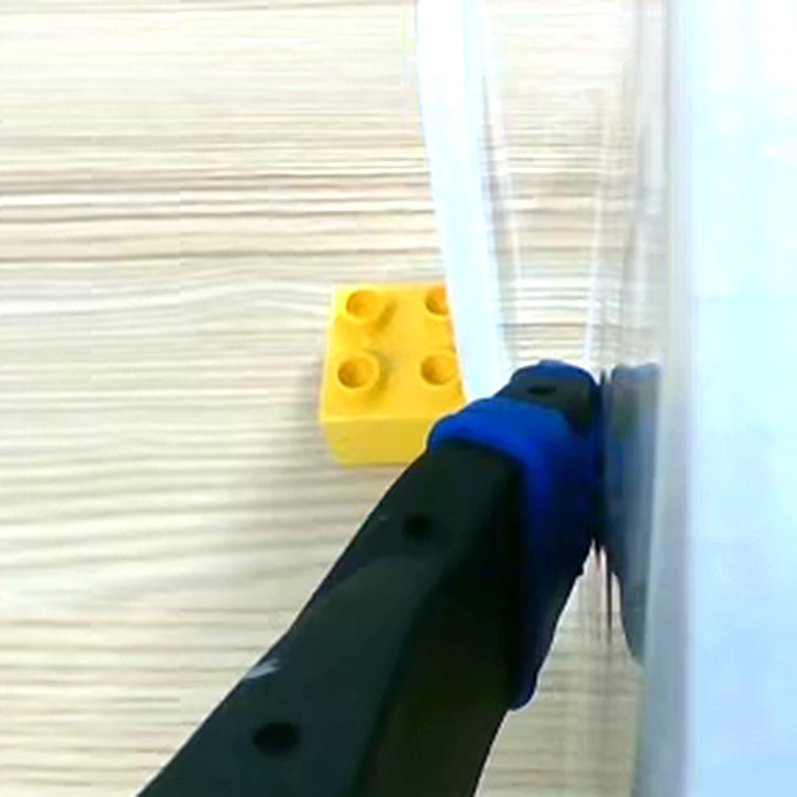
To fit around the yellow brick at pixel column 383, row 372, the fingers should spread 27 millimeters.
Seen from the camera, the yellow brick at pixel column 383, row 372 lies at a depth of 216 millimeters.
